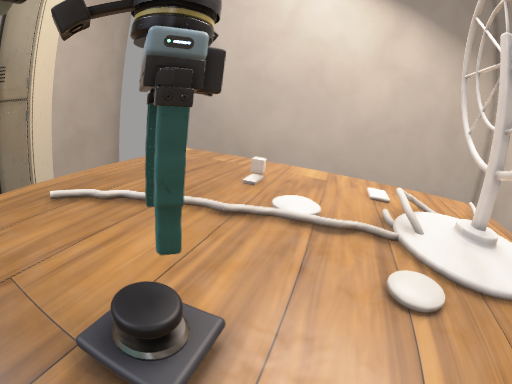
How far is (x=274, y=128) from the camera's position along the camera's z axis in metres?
1.705

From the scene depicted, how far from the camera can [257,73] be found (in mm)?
1642

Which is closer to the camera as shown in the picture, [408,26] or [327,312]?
[327,312]

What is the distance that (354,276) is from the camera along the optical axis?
0.313 m

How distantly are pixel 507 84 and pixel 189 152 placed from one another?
3.313 feet

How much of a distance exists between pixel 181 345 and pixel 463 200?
75.05 inches

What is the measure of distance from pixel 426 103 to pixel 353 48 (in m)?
0.572

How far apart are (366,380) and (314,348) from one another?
0.055 metres

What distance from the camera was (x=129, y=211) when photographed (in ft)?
1.378

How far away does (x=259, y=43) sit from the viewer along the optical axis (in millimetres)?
1582

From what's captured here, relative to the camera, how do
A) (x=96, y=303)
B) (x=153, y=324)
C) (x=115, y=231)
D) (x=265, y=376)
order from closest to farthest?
(x=153, y=324) → (x=265, y=376) → (x=96, y=303) → (x=115, y=231)

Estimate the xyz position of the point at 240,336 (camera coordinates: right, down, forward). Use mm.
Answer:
(-13, 125, 206)

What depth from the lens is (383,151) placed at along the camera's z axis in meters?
1.517

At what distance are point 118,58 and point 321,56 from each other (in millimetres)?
1885

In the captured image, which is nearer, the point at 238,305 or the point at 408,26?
the point at 238,305

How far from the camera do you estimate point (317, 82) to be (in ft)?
5.054

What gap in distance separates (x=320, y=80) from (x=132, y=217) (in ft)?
4.866

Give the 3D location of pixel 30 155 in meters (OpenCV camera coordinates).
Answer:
(-0.699, -0.113, 0.606)

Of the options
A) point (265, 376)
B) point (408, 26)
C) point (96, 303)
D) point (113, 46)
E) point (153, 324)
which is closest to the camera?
point (153, 324)

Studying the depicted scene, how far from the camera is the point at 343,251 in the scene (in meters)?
0.377

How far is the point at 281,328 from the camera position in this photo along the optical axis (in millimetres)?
220

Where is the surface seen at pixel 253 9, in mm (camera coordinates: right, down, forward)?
(-17, -1257, 1525)

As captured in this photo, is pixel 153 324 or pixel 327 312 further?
pixel 327 312
